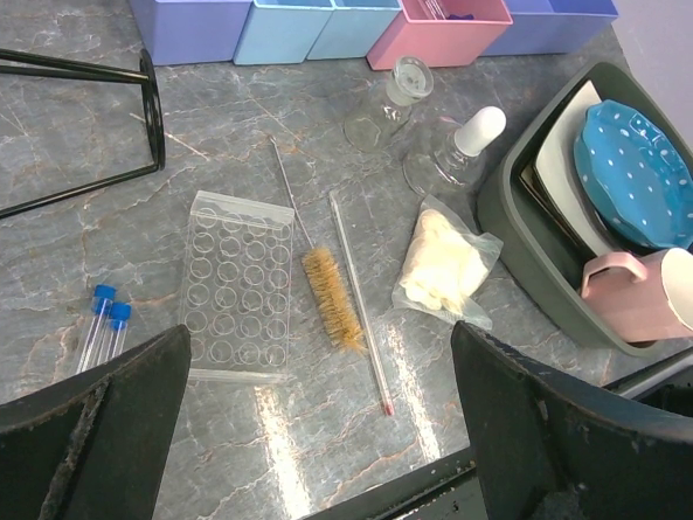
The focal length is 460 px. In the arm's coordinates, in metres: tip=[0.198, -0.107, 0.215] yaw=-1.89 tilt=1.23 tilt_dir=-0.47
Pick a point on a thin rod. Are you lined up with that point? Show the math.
Thin rod: at (68, 194)
Going straight down, the gripper lands at: (208, 387)
Error right in the image ≈ -0.109 m
Error up in the image ≈ 0.125 m
Image right, in the arm's axes = (cos(yaw), sin(yaw)) = (cos(-1.89), sin(-1.89)) = (-0.314, -0.949)
Image up, in the arm's axes = (-sin(yaw), cos(yaw)) = (0.949, -0.314)
Move = error right × image right + error up × image up = -0.109 × (-0.314, -0.949) + 0.125 × (0.949, -0.314) = (0.153, 0.064) m
Target = tip + move = (0.198, -0.107) + (0.153, 0.064) = (0.351, -0.043) m
Distance to move = √(0.153² + 0.064²) = 0.166 m
Lined up (within 0.02 m)? 0.166 ≥ 0.02, so no
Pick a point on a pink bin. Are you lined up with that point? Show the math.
Pink bin: at (421, 32)
Going straight down, the gripper lands at: (208, 387)
Error right in the image ≈ 0.164 m
Error up in the image ≈ 0.334 m
Image right, in the arm's axes = (cos(yaw), sin(yaw)) = (cos(-1.89), sin(-1.89)) = (-0.314, -0.949)
Image up, in the arm's axes = (-sin(yaw), cos(yaw)) = (0.949, -0.314)
Move = error right × image right + error up × image up = 0.164 × (-0.314, -0.949) + 0.334 × (0.949, -0.314) = (0.265, -0.261) m
Target = tip + move = (0.198, -0.107) + (0.265, -0.261) = (0.463, -0.368) m
Distance to move = √(0.265² + (-0.261)²) = 0.372 m
Lined up (within 0.02 m)? 0.372 ≥ 0.02, so no
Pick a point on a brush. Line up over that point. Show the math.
Brush: at (344, 328)
Going straight down, the gripper lands at: (208, 387)
Error right in the image ≈ 0.100 m
Error up in the image ≈ 0.048 m
Image right, in the arm's axes = (cos(yaw), sin(yaw)) = (cos(-1.89), sin(-1.89)) = (-0.314, -0.949)
Image up, in the arm's axes = (-sin(yaw), cos(yaw)) = (0.949, -0.314)
Move = error right × image right + error up × image up = 0.100 × (-0.314, -0.949) + 0.048 × (0.949, -0.314) = (0.014, -0.110) m
Target = tip + move = (0.198, -0.107) + (0.014, -0.110) = (0.212, -0.217) m
Distance to move = √(0.014² + (-0.110)²) = 0.111 m
Lined up before the move (within 0.02 m)? 0.111 ≥ 0.02, so no
